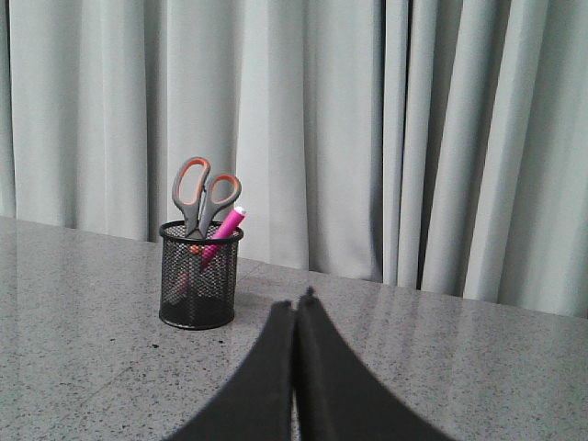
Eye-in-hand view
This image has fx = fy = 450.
1. Which one is deeper in the image, the spot at column 209, row 403 or the pen at column 223, row 230?
The pen at column 223, row 230
2. which one is more distant the spot at column 204, row 425 or the spot at column 126, row 20
The spot at column 126, row 20
3. how far apart the spot at column 89, row 67 and the spot at column 209, row 403
(Unit: meters)
0.839 m
